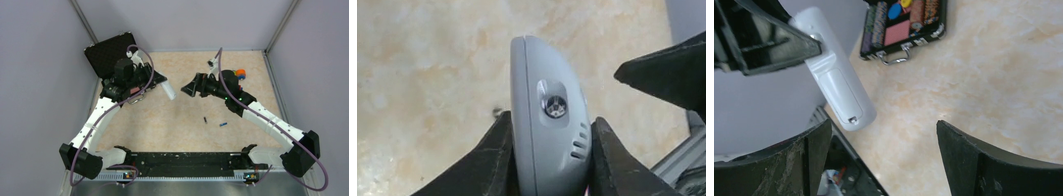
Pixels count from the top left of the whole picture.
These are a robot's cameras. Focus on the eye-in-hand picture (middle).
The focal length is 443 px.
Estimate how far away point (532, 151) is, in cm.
10.5
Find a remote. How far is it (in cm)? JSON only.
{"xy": [550, 132], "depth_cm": 10.5}
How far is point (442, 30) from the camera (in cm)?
45.5
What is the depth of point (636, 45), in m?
0.721
